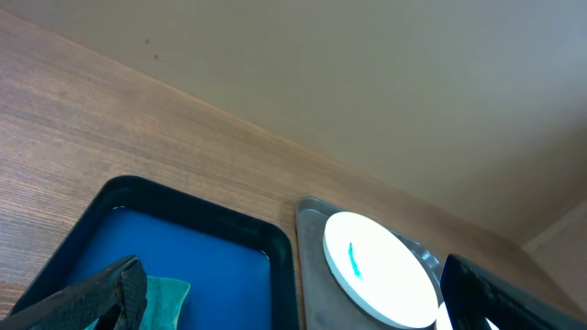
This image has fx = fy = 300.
<question>What's the z-distance of the back plate at (378, 269) from the camera (millimeters)?</question>
<answer>Approximately 429 mm</answer>
<question>How far does the camera sit from the tray at (310, 276) (millimeters)?</question>
<answer>Approximately 353 mm</answer>
<question>Say the depth of the spot at pixel (395, 83). Answer in millimeters.</question>
<answer>Approximately 603 mm</answer>
